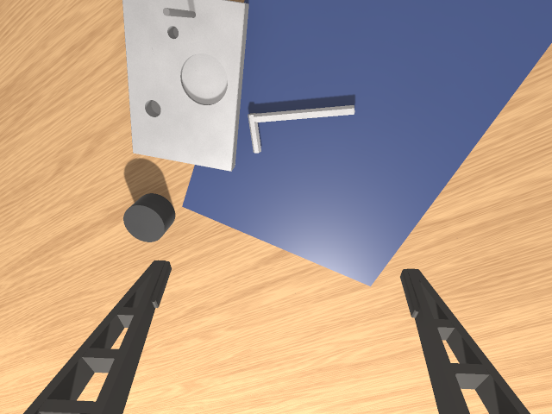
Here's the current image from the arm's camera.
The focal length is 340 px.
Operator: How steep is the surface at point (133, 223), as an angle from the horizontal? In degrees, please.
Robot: Around 0°
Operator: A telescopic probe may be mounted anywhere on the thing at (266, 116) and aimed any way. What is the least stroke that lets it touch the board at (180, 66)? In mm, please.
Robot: Around 8 mm
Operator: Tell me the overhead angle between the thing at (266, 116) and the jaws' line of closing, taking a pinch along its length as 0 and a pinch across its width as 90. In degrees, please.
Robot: Around 7°
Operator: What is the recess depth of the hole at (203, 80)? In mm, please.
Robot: Around 3 mm
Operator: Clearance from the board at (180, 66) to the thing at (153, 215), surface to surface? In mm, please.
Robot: Around 44 mm
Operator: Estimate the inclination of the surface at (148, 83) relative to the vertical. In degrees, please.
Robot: Around 90°
